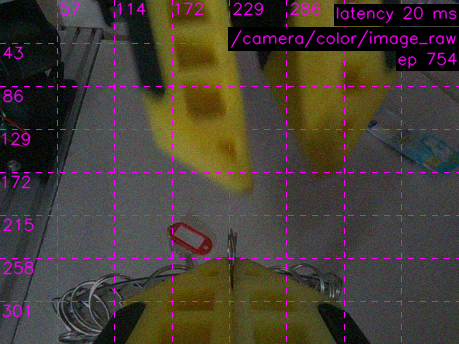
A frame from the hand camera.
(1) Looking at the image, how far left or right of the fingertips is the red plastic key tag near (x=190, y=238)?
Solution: Just about 1.6 inches left.
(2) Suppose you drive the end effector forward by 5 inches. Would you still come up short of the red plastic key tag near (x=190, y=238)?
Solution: yes
